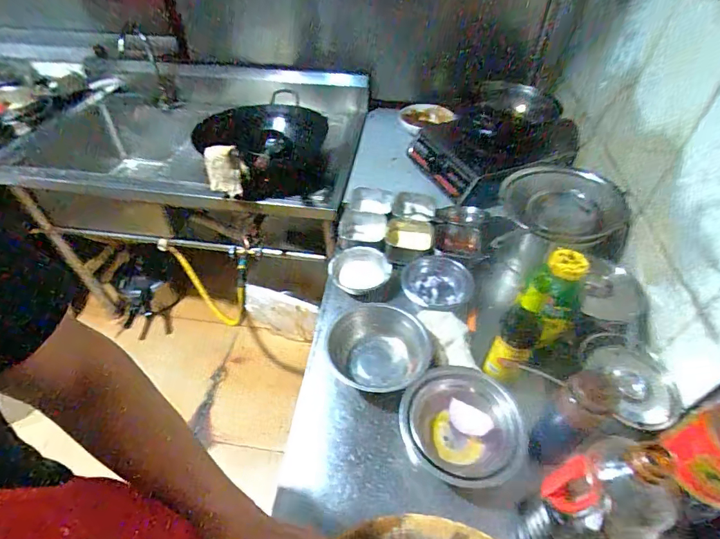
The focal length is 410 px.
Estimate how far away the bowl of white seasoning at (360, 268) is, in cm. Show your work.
Edges: (327, 270), (392, 270)
Actual size: about 14.0 cm
Size in pixels = 392 - 327 = 65 px
Distance = focal length * actual size / size in pixels = 410 * 14.0 / 65 = 88.3 cm
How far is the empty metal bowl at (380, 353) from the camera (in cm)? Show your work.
Edges: (326, 347), (433, 347)
Actual size: about 19.4 cm
Size in pixels = 433 - 326 = 107 px
Distance = focal length * actual size / size in pixels = 410 * 19.4 / 107 = 74.3 cm
